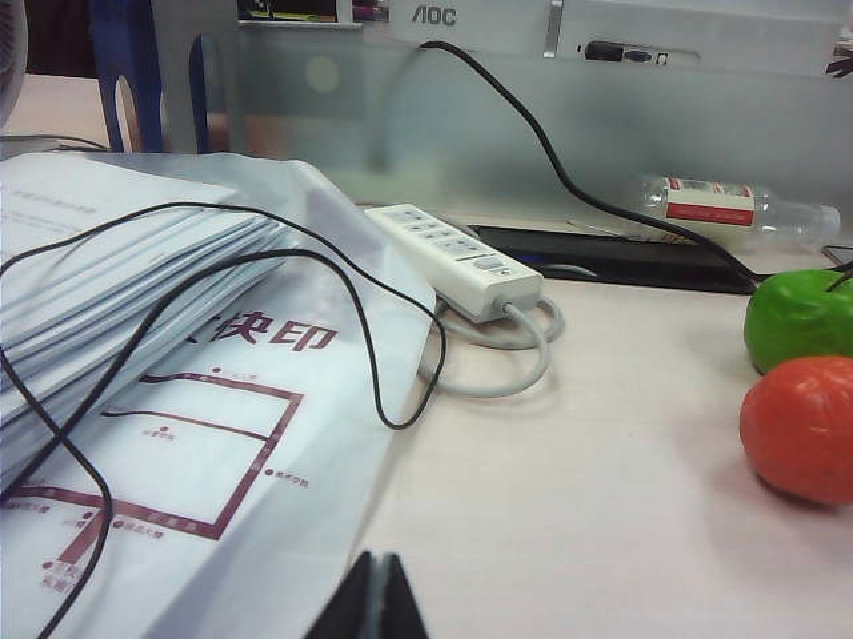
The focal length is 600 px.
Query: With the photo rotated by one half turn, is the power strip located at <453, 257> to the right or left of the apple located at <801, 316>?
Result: right
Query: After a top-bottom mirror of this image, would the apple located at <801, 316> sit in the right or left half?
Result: right
